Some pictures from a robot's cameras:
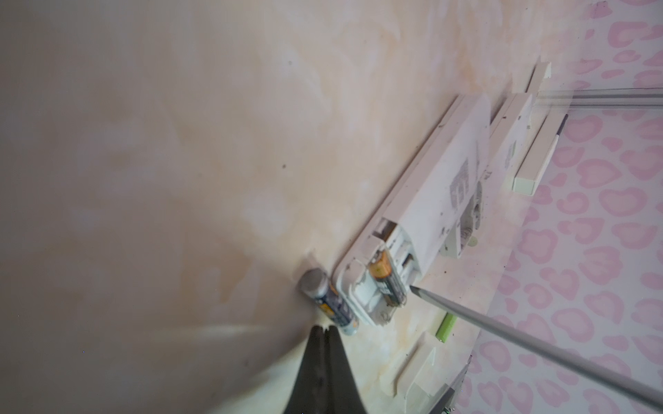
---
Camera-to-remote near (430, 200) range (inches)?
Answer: Around 4.2 in
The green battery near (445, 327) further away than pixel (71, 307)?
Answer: Yes
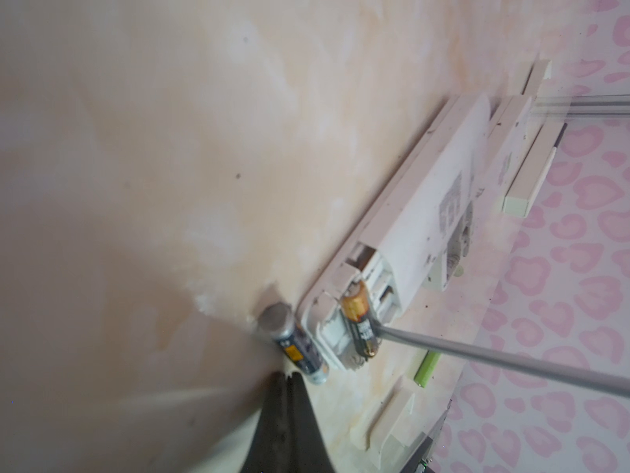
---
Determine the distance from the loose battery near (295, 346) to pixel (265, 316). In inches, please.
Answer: Around 0.5 in
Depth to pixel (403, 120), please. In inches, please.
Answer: Around 4.3 in
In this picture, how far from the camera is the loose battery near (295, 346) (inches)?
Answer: Around 3.3 in
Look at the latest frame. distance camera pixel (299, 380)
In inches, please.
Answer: Around 3.4 in
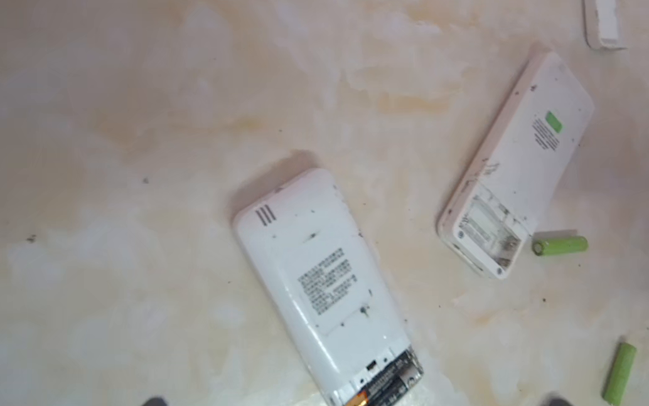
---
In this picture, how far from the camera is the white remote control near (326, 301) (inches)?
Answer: Around 8.2 in
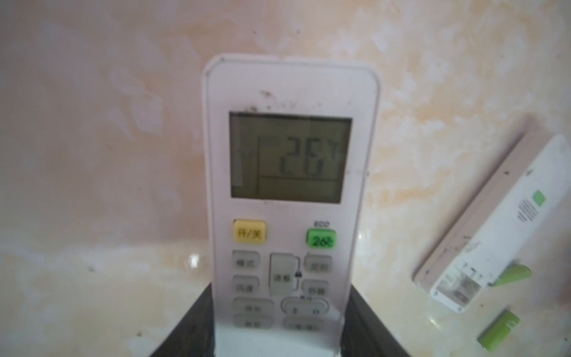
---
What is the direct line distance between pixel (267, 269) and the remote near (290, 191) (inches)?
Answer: Around 1.2 in
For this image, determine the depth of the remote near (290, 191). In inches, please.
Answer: Around 2.6 in
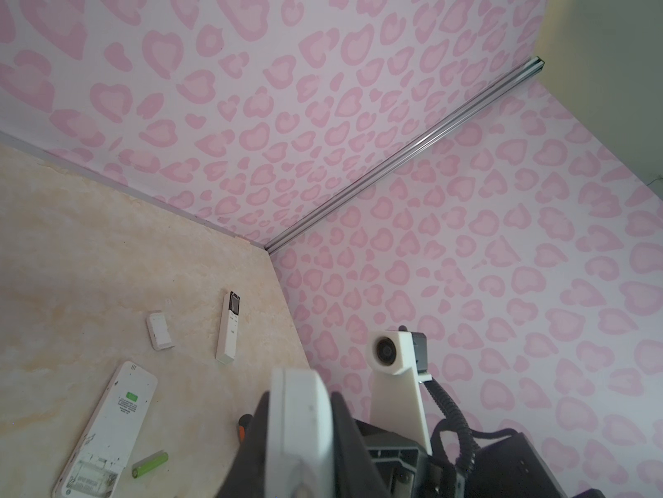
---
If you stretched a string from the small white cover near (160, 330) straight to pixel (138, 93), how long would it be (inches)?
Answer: Around 14.3 in
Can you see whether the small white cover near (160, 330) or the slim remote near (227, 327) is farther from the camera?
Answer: The slim remote
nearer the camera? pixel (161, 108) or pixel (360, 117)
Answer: Pixel (161, 108)
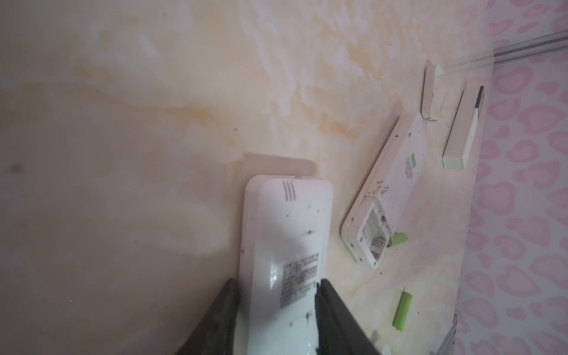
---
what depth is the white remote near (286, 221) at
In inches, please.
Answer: Around 3.7 in
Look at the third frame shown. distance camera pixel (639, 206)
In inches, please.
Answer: Around 12.5 in
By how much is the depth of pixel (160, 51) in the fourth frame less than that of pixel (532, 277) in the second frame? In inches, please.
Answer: 24.1 in
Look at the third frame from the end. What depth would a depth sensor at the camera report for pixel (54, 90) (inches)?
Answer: Around 3.3 in
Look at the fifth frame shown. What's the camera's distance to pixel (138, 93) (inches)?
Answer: Around 16.4 in
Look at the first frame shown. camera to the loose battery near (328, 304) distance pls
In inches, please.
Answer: Around 3.5 in
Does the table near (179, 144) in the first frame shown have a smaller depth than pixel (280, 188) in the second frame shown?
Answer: Yes
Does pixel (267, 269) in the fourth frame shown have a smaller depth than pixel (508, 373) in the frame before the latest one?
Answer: Yes
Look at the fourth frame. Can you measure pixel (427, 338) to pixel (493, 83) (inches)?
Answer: Around 8.1 in
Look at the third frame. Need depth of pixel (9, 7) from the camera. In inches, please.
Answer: Around 6.9 in
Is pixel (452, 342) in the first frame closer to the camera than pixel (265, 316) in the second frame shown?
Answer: No
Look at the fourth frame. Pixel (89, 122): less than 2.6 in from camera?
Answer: No
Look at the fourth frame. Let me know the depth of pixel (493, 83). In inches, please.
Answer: Around 5.2 in
